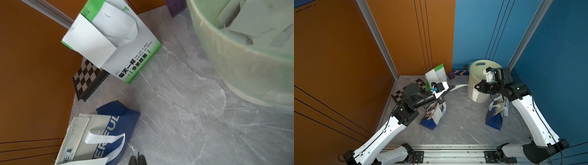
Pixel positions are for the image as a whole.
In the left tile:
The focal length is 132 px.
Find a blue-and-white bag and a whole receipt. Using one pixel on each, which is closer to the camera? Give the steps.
Blue-and-white bag: at (116, 119), depth ≈ 34.6 cm
Whole receipt: at (88, 41), depth ≈ 38.4 cm
Comparison: 34.6 < 38.4
Answer: blue-and-white bag
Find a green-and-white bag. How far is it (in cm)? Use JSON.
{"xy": [136, 54], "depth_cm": 47.4}
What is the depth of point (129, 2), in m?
0.583
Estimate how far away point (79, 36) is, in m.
0.374
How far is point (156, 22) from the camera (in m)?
0.546
